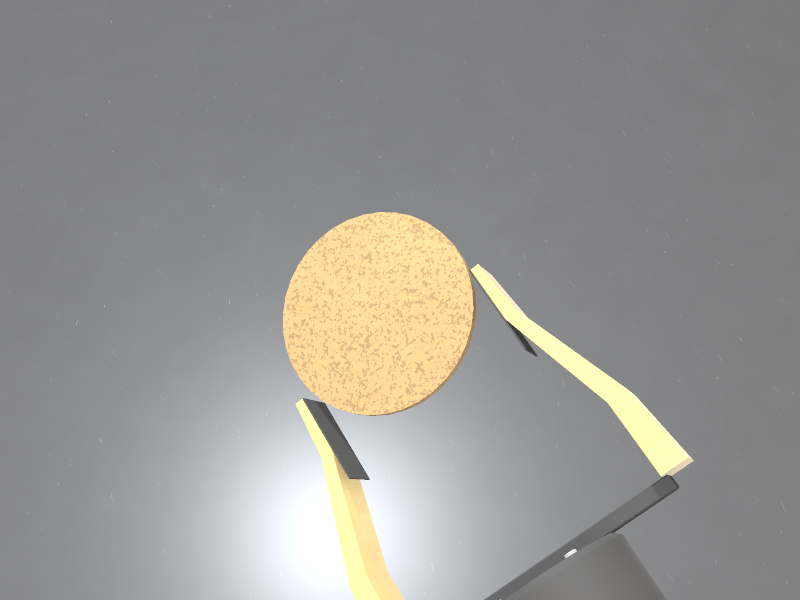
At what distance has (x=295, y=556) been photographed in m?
1.142

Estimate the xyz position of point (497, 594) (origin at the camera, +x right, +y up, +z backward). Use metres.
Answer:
(0.038, -0.115, -0.368)

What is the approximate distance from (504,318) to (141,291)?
1.084 metres

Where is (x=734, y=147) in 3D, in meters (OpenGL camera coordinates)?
(0.534, 0.244, -1.510)

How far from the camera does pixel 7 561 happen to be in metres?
1.150

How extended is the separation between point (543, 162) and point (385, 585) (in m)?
1.187

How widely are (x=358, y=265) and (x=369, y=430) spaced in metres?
0.837

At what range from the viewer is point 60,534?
1168 mm

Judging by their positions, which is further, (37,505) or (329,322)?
(37,505)

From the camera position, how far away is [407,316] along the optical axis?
408 mm

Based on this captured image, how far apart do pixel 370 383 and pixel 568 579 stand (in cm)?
12.1

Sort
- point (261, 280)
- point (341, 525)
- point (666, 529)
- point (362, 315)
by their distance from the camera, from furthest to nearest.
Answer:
point (261, 280)
point (666, 529)
point (362, 315)
point (341, 525)

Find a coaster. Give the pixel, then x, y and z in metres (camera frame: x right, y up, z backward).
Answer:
(379, 314), at (-0.009, -0.006, -0.413)

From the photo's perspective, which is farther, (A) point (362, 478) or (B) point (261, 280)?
(B) point (261, 280)

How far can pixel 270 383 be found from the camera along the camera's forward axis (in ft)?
4.213

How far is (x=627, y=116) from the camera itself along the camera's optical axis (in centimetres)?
155.8

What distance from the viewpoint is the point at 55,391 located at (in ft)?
4.225

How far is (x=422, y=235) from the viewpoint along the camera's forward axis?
413mm
